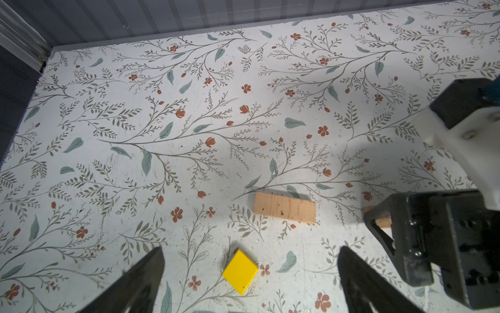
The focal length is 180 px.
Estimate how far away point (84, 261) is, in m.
0.222
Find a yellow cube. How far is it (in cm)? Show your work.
Position in the image: (240, 270)
Opposite edges: (227, 263), (252, 279)
Apparent size = √((252 - 227)² + (279 - 263)²) = 30 px
True size ≈ 3.1 cm
Distance = focal length · true size / apparent size = 180 · 3.1 / 30 = 18.6 cm
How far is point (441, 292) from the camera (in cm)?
19.0
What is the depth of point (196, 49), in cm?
34.2
